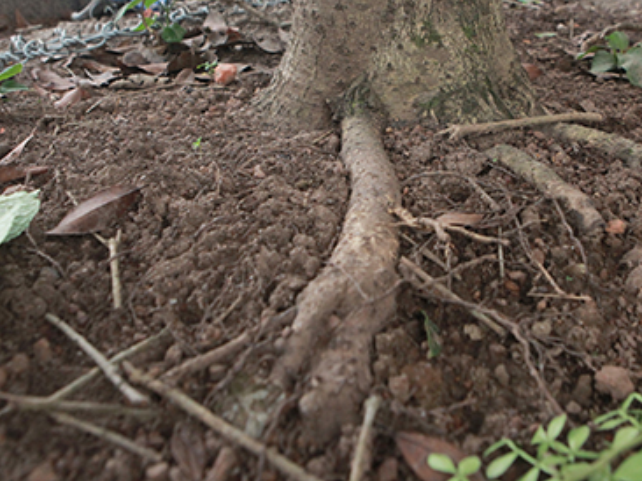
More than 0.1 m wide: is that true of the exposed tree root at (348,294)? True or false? false
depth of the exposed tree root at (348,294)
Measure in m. 0.623 m
